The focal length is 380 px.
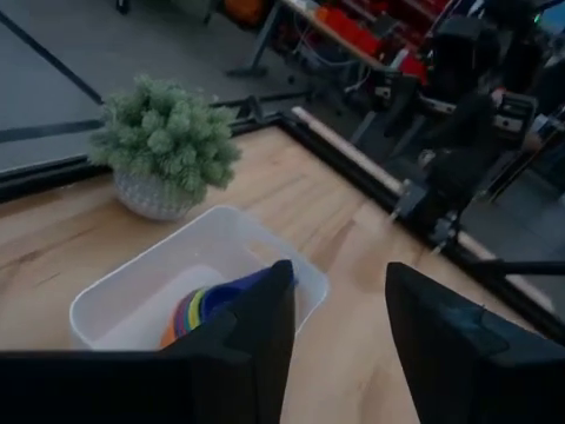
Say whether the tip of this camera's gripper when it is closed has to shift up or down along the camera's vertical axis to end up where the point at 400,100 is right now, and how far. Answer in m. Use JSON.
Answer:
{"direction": "up", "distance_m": 0.143}

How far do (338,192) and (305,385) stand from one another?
42.5cm

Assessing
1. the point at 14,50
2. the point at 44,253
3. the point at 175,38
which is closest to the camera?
the point at 44,253

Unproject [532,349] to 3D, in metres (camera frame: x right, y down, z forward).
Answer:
(0.040, 0.022, 0.057)

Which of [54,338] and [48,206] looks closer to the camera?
[54,338]

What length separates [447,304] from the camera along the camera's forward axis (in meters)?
0.07

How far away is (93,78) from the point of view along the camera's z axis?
2363 millimetres

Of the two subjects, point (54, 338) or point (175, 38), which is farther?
point (175, 38)

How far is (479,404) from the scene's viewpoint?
0.06m

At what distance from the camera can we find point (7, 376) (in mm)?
37

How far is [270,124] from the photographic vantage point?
0.81 metres

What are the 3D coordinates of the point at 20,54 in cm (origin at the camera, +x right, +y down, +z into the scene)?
(-144.0, -86.7, 220.6)

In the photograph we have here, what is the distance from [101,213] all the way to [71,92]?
6.847 feet

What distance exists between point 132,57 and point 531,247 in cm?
389.7

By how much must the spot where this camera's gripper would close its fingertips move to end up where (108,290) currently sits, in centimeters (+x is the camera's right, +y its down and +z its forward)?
(-14.2, 3.6, 17.2)

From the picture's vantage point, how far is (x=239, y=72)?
3.71 metres

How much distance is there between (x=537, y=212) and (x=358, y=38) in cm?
321.8

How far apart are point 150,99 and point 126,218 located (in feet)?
0.43

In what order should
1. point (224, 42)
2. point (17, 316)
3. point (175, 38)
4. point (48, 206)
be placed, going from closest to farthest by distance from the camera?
point (17, 316) < point (48, 206) < point (175, 38) < point (224, 42)

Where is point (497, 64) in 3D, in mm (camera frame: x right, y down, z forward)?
(234, -161, 397)

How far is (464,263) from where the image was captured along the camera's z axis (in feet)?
2.45

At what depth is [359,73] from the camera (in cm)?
355.5

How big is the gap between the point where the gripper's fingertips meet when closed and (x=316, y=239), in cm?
47.0

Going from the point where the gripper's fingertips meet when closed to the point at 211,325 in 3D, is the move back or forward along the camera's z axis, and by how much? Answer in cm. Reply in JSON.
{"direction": "back", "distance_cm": 4.1}

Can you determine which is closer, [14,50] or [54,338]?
[54,338]

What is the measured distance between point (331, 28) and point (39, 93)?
2.14 m

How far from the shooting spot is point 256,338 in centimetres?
6.3
